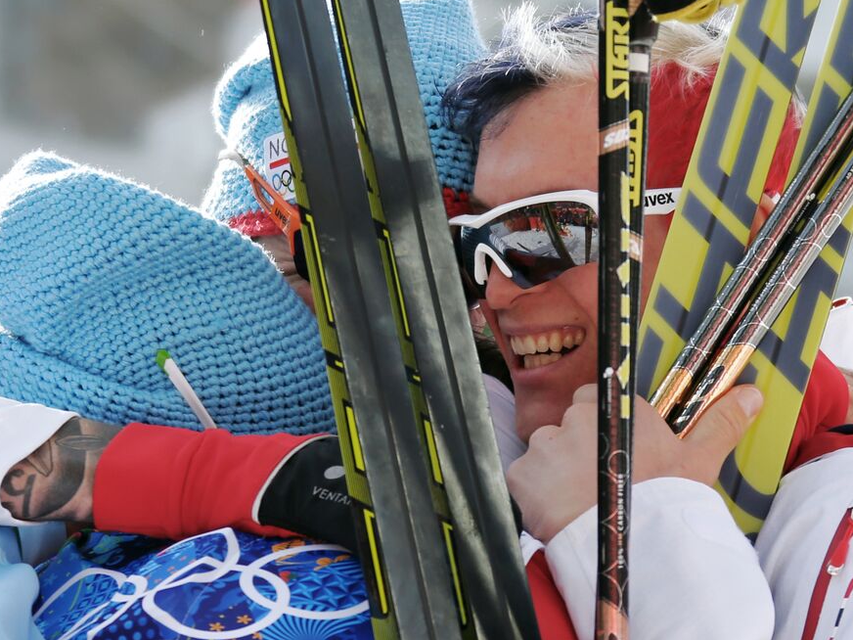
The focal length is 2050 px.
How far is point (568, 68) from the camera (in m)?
1.47
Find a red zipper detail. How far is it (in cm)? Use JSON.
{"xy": [823, 584], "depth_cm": 124.5}
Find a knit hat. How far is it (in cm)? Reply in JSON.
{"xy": [132, 305], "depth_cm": 132.3}
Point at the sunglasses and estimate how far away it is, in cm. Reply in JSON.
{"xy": [535, 238], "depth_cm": 140.4}
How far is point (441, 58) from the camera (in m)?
1.55
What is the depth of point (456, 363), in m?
1.28
